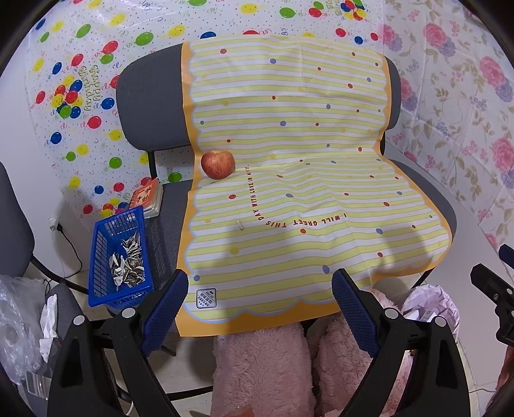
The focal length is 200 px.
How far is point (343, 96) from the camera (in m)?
0.422
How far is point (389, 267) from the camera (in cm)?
26.7
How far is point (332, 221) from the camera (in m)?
0.329
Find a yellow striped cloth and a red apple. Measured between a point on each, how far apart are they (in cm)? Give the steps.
Yellow striped cloth: at (298, 110), depth ≈ 43.2 cm
Red apple: at (218, 164), depth ≈ 43.3 cm
Gap in the image plane ≈ 23.8 cm
Depth gap = 43.3 − 43.2 = 0.1 cm
Straight-line distance = √(gap in the image plane² + depth gap²) = √(23.8² + 0.1²) = 23.8 cm
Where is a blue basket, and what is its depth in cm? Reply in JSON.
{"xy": [115, 229], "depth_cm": 30.3}
